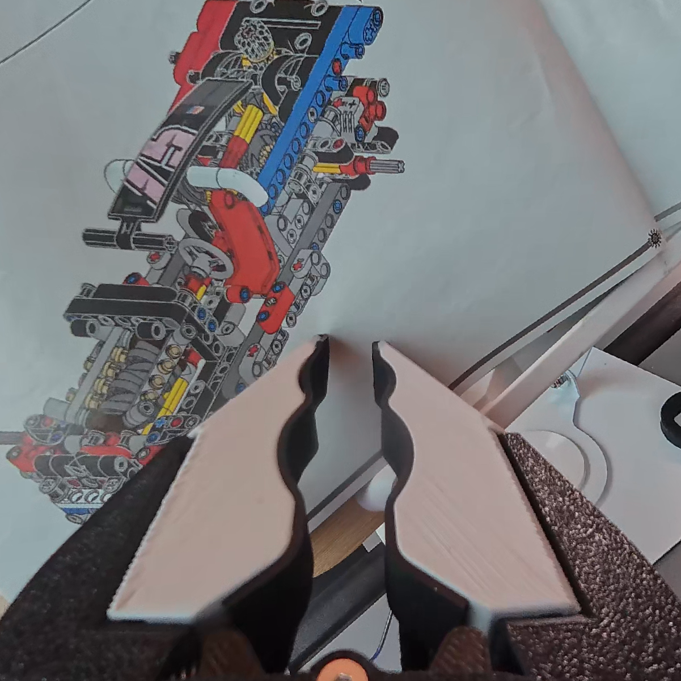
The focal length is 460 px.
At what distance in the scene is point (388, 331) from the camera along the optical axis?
14.8 centimetres

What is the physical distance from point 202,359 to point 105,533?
0.246 ft

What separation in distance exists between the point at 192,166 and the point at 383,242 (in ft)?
0.20

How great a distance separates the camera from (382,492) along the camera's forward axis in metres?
0.14

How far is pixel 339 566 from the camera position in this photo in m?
0.32

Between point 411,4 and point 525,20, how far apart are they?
38 mm

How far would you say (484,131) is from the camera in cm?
15.0

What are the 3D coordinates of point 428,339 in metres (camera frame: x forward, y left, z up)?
(0.150, -0.029, -0.001)

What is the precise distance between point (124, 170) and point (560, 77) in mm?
139

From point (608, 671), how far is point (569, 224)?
0.14 metres

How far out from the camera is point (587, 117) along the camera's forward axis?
0.519 feet

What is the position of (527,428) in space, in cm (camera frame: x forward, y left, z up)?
(32.6, -14.0, -6.7)

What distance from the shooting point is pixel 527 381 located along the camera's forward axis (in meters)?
0.15

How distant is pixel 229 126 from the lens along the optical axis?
14.4 centimetres

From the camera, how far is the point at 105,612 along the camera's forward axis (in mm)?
61

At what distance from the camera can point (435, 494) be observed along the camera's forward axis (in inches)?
3.09

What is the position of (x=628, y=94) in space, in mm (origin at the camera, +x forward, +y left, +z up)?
(166, -102, 85)
